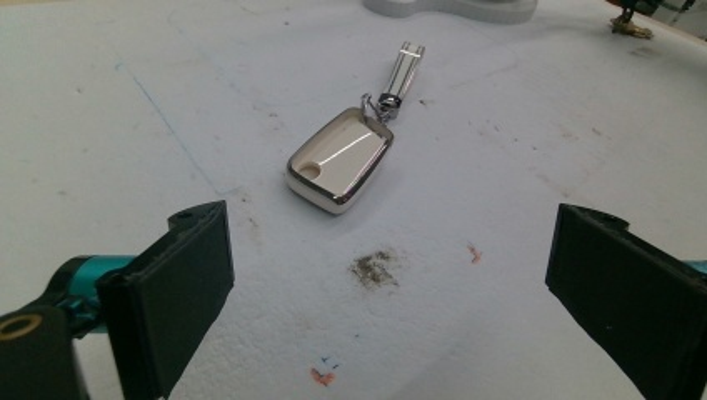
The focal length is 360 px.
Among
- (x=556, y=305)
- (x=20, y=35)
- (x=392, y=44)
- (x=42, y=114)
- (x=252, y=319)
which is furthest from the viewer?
(x=392, y=44)

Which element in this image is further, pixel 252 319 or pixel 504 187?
pixel 504 187

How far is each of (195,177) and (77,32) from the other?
0.609 ft

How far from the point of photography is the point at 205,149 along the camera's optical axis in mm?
210

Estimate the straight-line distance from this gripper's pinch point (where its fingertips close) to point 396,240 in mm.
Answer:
76

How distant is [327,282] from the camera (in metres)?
0.17

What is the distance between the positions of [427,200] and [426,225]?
0.063 ft

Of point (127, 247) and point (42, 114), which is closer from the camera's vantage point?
point (127, 247)

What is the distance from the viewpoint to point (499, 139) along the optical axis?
26.4 cm

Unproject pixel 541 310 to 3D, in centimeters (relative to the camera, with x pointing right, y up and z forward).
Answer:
(9.0, -5.3, 17.3)

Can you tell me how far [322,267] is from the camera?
0.17m

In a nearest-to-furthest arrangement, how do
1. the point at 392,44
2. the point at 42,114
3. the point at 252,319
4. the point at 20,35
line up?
the point at 252,319 < the point at 42,114 < the point at 20,35 < the point at 392,44

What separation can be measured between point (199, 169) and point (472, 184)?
0.530 feet

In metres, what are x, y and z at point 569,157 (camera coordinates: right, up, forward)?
(0.157, 0.031, 0.262)

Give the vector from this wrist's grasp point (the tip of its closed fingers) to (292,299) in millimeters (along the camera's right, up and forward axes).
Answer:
(-36, -36, 43)

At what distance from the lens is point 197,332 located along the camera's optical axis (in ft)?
0.26

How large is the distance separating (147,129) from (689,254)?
33.3 cm

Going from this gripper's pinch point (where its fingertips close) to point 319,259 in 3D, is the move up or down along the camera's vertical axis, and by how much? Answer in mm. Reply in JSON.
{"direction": "down", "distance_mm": 21}

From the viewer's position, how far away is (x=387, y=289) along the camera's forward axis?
0.550 ft

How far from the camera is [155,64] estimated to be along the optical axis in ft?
0.85

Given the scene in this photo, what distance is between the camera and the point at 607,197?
0.783 ft

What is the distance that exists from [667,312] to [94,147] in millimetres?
244

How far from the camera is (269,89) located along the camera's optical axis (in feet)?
0.85

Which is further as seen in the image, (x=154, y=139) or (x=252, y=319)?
(x=154, y=139)

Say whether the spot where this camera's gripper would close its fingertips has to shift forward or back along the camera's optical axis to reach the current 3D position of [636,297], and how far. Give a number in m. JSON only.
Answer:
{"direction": "back", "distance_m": 0.045}

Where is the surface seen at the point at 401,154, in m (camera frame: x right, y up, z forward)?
(0.030, 0.030, 0.234)

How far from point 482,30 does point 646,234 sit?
278 mm
